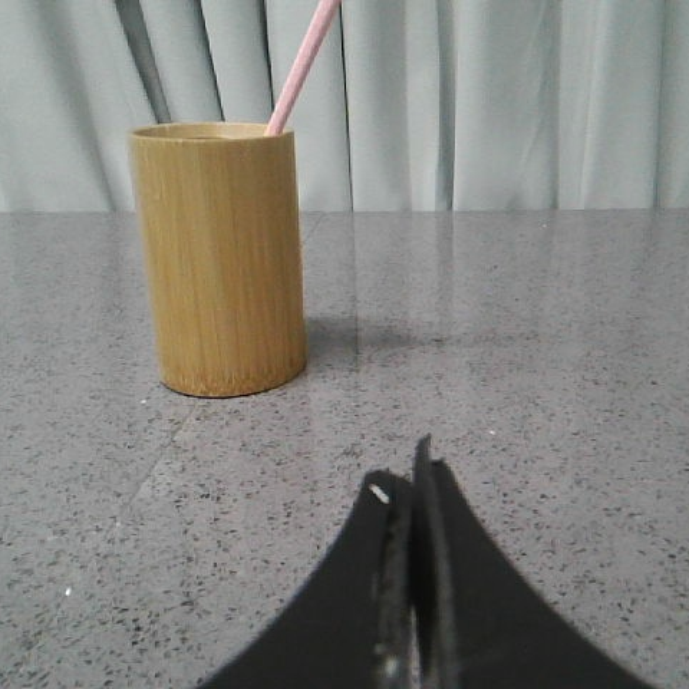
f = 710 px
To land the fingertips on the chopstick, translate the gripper 5 cm left, 7 cm up and 25 cm forward.
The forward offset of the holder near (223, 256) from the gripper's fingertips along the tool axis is 23 cm.
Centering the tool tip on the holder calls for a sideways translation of 9 cm left.
